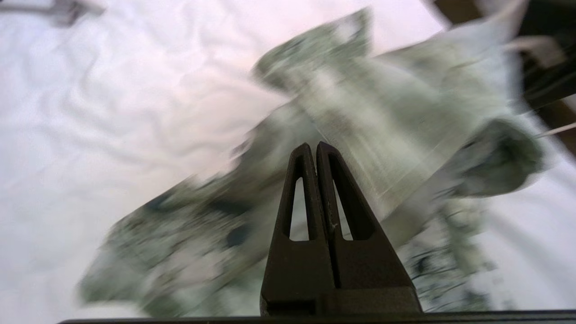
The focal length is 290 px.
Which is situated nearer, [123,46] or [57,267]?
[57,267]

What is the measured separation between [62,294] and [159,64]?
13.12 inches

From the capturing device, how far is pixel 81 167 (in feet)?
1.294

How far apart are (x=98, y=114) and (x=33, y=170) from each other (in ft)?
0.365

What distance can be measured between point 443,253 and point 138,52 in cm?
51.9

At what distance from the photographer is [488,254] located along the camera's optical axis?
351 mm

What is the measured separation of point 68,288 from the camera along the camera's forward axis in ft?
1.125

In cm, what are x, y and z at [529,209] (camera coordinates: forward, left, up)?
(37.0, -30.8, -5.4)

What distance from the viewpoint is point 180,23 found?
18.80 inches

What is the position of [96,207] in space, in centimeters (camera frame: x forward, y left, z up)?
(37.5, 24.8, -5.3)

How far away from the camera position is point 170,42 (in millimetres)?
466

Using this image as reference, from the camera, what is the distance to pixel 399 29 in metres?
0.470

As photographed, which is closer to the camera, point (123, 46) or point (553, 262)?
point (553, 262)

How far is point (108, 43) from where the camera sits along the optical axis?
466 millimetres

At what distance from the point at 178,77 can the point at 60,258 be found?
284 millimetres

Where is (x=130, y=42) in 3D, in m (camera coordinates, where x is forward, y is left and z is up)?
(0.467, 0.253, 0.199)

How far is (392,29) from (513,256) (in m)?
0.366

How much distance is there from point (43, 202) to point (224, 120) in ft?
0.844

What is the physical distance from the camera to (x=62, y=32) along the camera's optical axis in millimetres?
472

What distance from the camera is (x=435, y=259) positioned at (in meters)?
0.339
